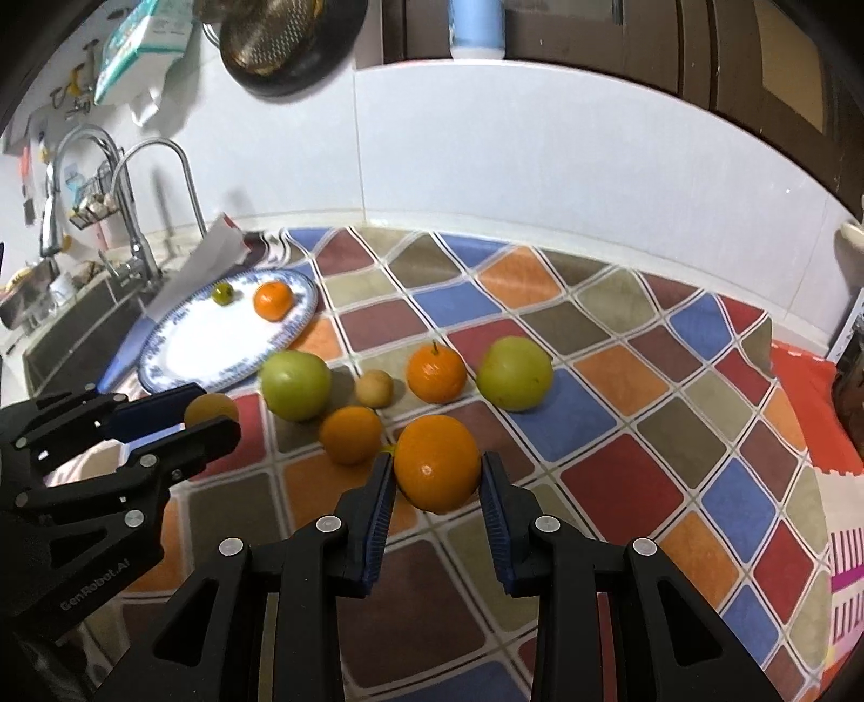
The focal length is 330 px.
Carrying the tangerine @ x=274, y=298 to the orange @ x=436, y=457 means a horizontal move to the right in the frame.
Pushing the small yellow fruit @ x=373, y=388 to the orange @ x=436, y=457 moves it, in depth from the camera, closer
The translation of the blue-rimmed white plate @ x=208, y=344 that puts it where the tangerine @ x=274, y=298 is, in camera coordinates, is 0.078 metres to the right, 0.043 metres up and 0.006 metres forward.
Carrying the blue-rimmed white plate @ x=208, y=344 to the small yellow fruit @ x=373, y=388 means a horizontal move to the right in the frame.
